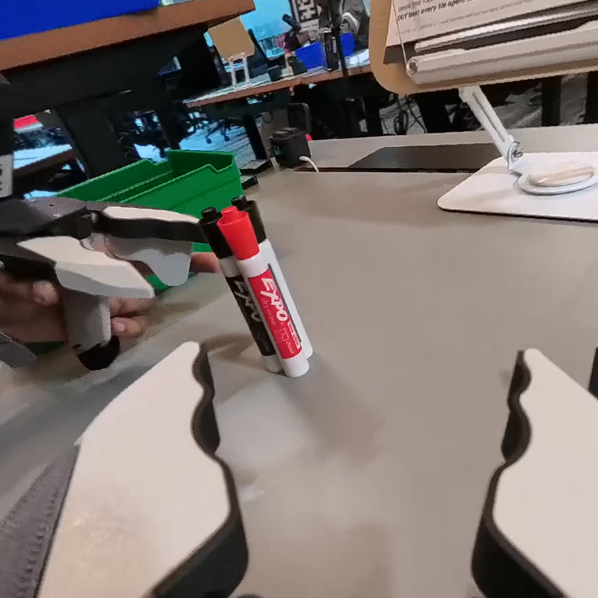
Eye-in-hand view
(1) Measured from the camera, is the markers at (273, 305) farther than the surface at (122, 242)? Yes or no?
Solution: no
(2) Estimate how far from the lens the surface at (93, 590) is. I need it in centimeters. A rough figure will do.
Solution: 6 centimeters
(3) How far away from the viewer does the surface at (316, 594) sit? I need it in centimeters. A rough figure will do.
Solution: 18 centimeters
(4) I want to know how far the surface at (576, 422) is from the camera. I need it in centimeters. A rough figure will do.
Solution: 8 centimeters
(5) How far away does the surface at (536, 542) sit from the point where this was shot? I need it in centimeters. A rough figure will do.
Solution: 6 centimeters
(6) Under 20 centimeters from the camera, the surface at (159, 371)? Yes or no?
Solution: yes
